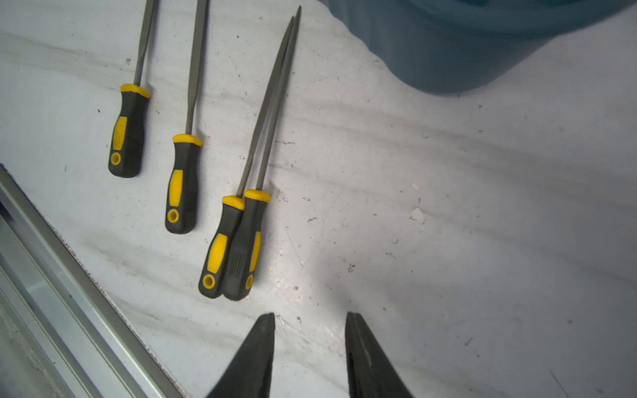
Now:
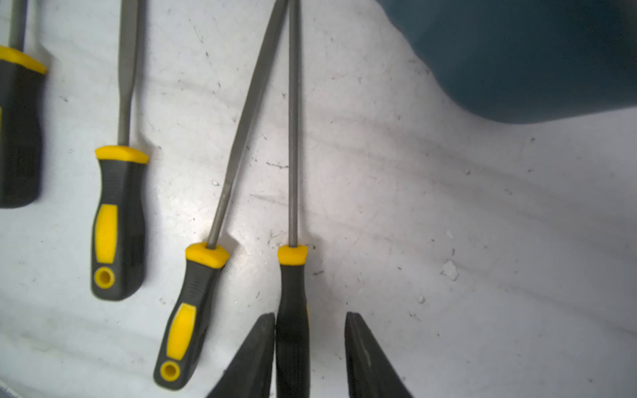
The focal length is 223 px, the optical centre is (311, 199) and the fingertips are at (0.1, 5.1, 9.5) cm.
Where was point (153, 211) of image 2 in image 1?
[203, 178]
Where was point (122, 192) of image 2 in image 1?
[186, 162]
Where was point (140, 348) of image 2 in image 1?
[190, 275]
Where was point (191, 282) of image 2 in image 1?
[225, 219]
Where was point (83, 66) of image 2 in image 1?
[169, 92]
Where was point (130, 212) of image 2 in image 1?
[190, 174]
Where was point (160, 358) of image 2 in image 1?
[203, 272]
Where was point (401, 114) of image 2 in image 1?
[369, 98]
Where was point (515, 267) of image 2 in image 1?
[477, 212]
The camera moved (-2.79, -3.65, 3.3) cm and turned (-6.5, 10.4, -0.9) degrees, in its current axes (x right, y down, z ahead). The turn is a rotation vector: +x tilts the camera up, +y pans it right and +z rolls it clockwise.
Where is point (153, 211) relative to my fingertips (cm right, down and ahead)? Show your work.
In image 1: (203, 178)
Lens distortion: small
Corrected for the turn = (203, 178) rotated by (6.5, -10.4, 0.9) degrees = (145, 146)
Parallax in y = 146 - 211 = -65 px
Pixels from centre = 146 - 199 = -53 px
Depth = (focal length * move down - pixels from centre * move ahead) / parallax = (223 * (-3.65) - (-53) * 3.3) / (-65) = (-813.95 - (-174.9)) / (-65) = -639.05 / (-65) = 9.8 cm
Right of the camera = (x - centre x) * depth / focal length = (153 - 311) * 9.8 / 223 = -6.9 cm
Down from the camera = (y - centre y) * depth / focal length = (211 - 199) * 9.8 / 223 = 0.5 cm
Offset = (right, down, depth) - fingertips = (-6.9, 0.5, 9.8) - (0.1, 5.1, 9.5) = (-7.0, -4.6, 0.3) cm
Would closing now pinch that exact spot? no
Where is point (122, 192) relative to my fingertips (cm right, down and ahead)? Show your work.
In image 1: (186, 162)
Lens distortion: small
Corrected for the turn = (186, 162) rotated by (6.5, -10.4, 0.9) degrees = (122, 126)
Parallax in y = 126 - 192 = -66 px
Pixels from centre = 126 - 199 = -73 px
Depth = (focal length * move down - pixels from centre * move ahead) / parallax = (223 * (-3.65) - (-73) * 3.3) / (-66) = (-813.95 - (-240.9)) / (-66) = -573.05 / (-66) = 8.7 cm
Right of the camera = (x - centre x) * depth / focal length = (122 - 311) * 8.7 / 223 = -7.4 cm
Down from the camera = (y - centre y) * depth / focal length = (192 - 199) * 8.7 / 223 = -0.3 cm
Offset = (right, down, depth) - fingertips = (-7.4, -0.3, 8.7) - (0.1, 5.1, 9.5) = (-7.5, -5.4, -0.8) cm
Would closing now pinch that exact spot? no
